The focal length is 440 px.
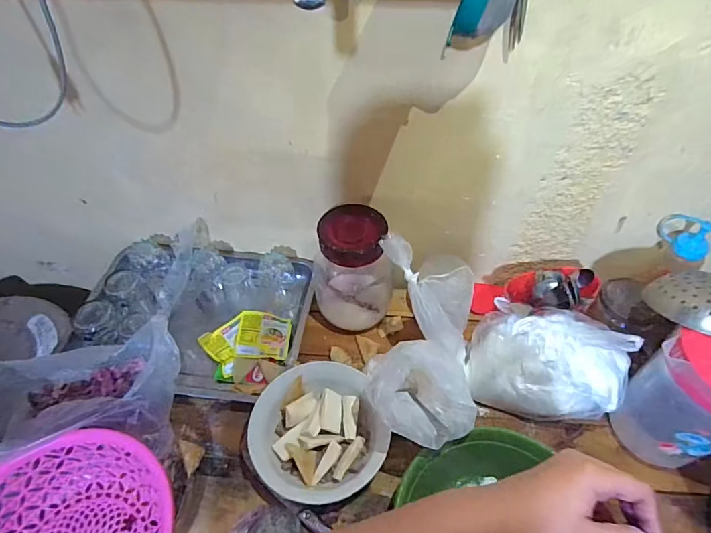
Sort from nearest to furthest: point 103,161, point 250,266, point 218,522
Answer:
point 218,522, point 250,266, point 103,161

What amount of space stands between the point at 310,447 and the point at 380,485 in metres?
0.111

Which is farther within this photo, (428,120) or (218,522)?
(428,120)

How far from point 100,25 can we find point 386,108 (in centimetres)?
37.4

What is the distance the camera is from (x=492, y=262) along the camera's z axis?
76.2cm

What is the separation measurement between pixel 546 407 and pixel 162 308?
603mm

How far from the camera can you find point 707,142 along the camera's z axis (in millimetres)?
568

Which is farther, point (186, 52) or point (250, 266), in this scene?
point (250, 266)

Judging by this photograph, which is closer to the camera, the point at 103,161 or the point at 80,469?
the point at 80,469

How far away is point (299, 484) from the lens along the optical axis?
1.896 feet

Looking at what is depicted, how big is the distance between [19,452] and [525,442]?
629 millimetres

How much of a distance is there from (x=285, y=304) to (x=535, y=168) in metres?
0.472

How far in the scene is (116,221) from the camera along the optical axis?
1.064m

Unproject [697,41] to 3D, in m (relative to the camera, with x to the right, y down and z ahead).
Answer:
(0.375, -0.247, 0.480)

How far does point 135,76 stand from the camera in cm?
59.0

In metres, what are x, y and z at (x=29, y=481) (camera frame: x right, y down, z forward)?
(-0.418, 0.275, 0.561)

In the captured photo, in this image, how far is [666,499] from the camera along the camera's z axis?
0.582 meters

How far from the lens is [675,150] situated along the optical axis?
58.1 centimetres

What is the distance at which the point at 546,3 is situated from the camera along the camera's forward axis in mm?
465

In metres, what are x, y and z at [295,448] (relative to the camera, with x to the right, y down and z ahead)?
(-0.082, 0.248, 0.597)

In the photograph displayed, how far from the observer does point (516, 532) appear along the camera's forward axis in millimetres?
308

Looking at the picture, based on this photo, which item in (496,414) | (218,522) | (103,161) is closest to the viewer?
(218,522)

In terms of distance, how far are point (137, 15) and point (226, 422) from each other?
22.12 inches
